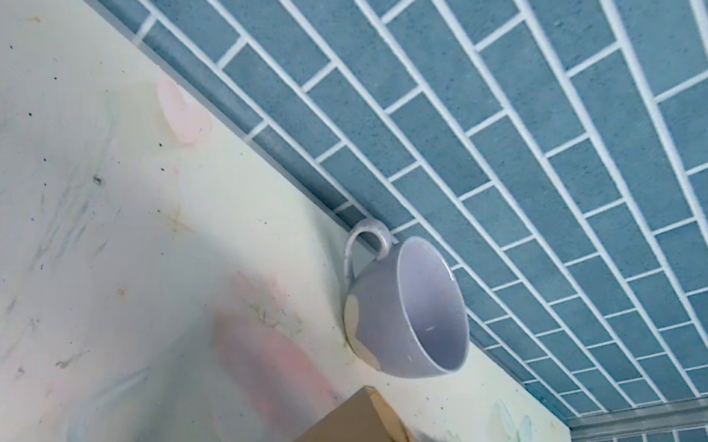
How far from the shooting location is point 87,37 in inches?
14.44

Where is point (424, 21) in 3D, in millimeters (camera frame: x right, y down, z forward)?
(46, -133, 435)

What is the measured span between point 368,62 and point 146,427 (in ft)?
1.06

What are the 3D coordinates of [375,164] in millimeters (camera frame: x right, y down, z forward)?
(16, -46, 533)

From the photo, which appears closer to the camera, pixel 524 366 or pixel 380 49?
pixel 380 49

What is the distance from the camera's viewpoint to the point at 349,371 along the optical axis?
0.46 m

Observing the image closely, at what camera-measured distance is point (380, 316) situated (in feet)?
1.42

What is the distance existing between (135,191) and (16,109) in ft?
0.28

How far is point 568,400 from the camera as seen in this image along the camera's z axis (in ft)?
2.90

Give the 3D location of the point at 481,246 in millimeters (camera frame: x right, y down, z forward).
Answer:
(138, 35, 614)

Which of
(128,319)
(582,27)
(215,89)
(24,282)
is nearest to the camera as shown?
(24,282)

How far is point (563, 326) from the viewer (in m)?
0.72

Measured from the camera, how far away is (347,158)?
1.739ft

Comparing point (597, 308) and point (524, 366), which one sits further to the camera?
point (524, 366)

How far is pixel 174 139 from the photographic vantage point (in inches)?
15.62

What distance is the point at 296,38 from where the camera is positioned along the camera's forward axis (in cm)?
44.5

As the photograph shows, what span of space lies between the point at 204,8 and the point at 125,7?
0.217 feet

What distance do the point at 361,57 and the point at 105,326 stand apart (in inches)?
11.46

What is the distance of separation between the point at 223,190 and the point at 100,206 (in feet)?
0.39

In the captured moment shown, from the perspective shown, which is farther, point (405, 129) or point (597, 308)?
point (597, 308)

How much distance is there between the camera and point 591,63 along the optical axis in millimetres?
460

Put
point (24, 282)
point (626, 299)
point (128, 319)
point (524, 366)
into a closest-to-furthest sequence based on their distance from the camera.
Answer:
point (24, 282) → point (128, 319) → point (626, 299) → point (524, 366)

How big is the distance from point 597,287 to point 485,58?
33.7 centimetres
